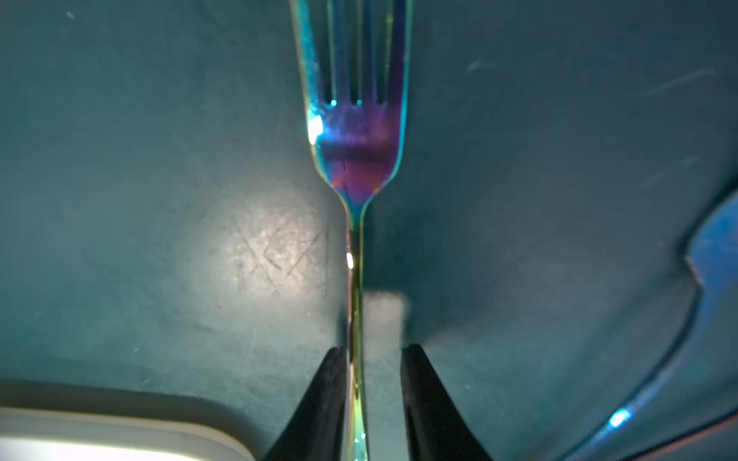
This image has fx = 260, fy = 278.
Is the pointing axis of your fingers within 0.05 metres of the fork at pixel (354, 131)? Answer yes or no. No.
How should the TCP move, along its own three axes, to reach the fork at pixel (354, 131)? Left 0.008 metres, up 0.078 metres, forward 0.007 metres.
